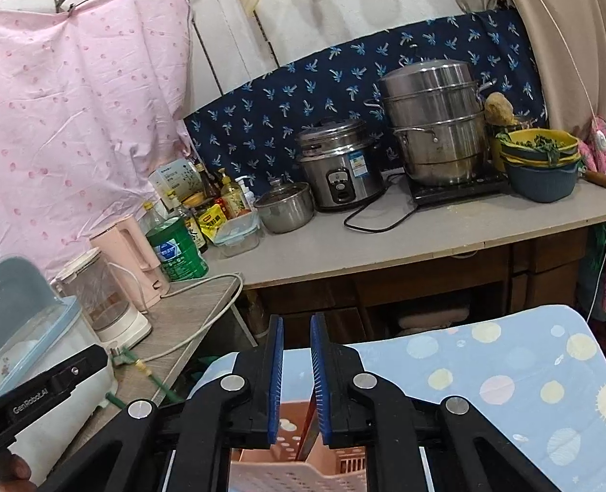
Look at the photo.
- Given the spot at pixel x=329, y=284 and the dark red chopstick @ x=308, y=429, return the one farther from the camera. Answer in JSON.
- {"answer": "spot at pixel x=329, y=284"}
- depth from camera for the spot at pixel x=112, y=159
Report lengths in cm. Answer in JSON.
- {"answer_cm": 82.1}
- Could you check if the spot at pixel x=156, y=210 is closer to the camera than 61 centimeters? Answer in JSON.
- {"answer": false}
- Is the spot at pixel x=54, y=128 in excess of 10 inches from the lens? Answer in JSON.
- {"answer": true}
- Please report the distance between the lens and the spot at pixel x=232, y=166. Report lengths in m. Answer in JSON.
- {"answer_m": 1.258}
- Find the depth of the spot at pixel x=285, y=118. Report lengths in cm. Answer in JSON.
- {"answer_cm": 108.5}
